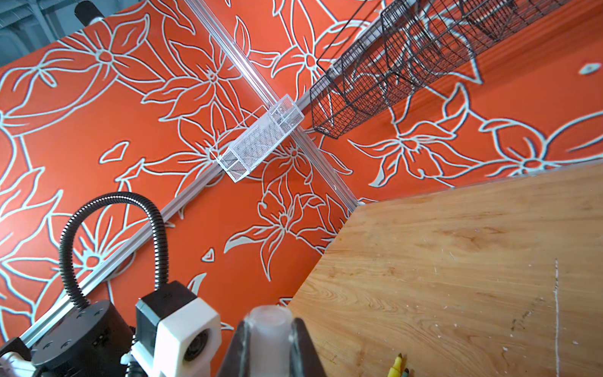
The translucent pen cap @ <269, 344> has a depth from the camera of 3.0 inches.
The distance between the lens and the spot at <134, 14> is 28.2 inches.
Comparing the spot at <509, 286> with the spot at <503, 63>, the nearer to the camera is the spot at <509, 286>.
